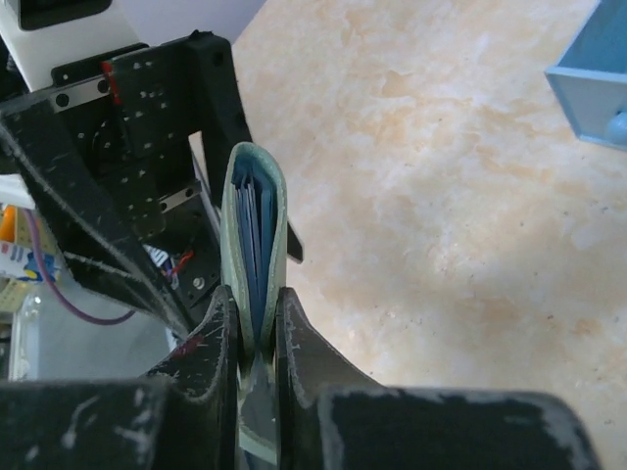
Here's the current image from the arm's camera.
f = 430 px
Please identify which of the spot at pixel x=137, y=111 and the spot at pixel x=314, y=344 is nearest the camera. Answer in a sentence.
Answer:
The spot at pixel x=314, y=344 sits closer.
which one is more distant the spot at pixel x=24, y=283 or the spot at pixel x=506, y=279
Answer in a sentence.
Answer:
The more distant is the spot at pixel x=24, y=283.
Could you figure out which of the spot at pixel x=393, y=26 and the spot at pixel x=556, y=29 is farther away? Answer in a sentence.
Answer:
The spot at pixel x=393, y=26 is the farther one.
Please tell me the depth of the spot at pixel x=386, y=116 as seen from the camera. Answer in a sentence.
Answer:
That's 40.5 centimetres.
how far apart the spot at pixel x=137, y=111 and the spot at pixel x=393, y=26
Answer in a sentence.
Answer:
They're about 32.7 centimetres apart.
